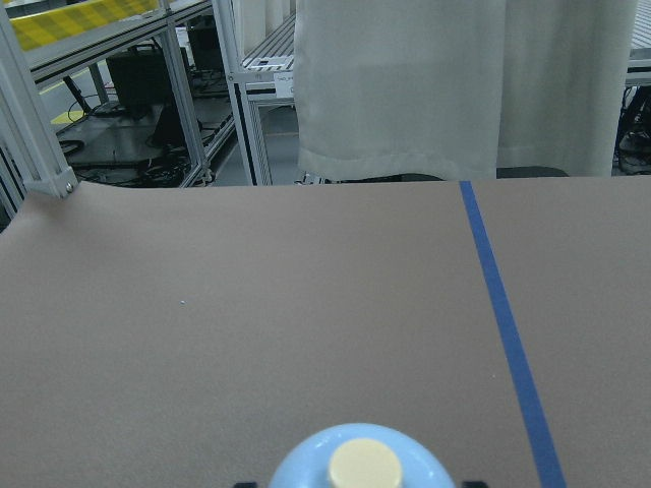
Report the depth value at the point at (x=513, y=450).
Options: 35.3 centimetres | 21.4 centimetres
21.4 centimetres
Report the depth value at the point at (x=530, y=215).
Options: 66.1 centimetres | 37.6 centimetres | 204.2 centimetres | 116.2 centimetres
37.6 centimetres
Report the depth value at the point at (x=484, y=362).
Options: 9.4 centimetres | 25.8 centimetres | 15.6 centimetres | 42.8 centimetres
25.8 centimetres
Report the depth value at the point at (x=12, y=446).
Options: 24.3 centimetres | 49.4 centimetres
24.3 centimetres
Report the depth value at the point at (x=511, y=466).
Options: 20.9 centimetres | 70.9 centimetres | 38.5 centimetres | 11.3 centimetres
20.9 centimetres
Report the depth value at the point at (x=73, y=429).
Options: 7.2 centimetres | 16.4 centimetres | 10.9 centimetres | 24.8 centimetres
24.8 centimetres
